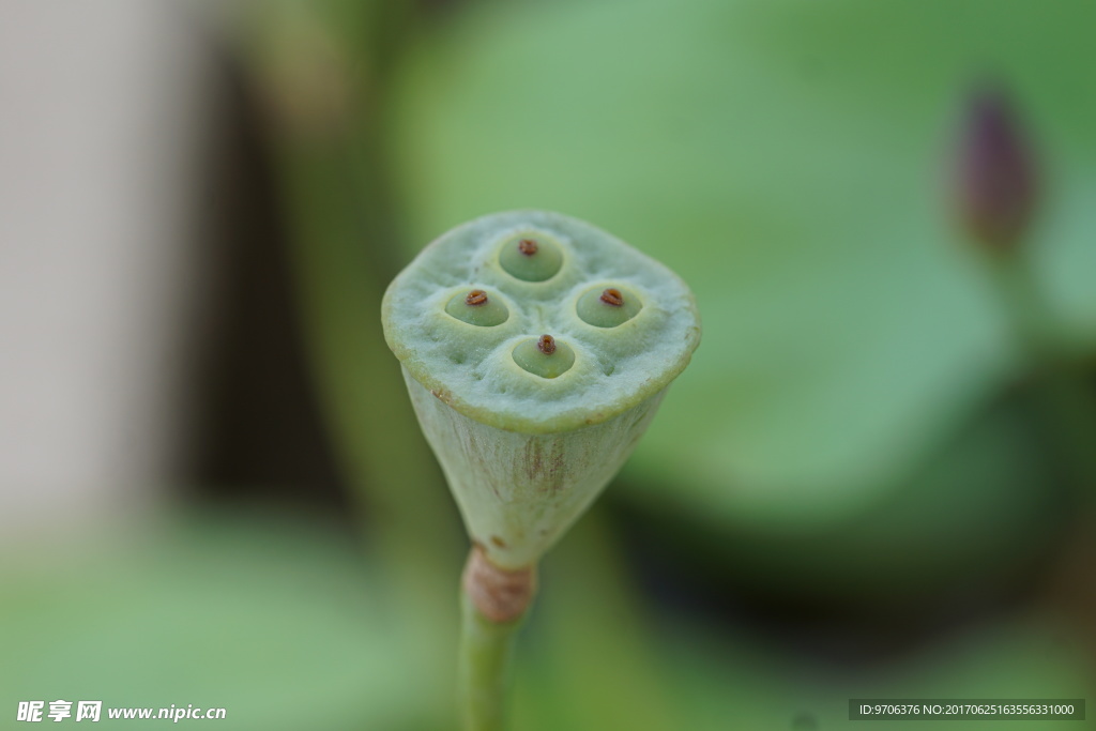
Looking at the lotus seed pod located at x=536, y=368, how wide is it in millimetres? I'd say 41 mm.
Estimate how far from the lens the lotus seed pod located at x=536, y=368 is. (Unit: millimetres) I'd say 215 mm.
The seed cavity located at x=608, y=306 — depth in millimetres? Around 225 mm.
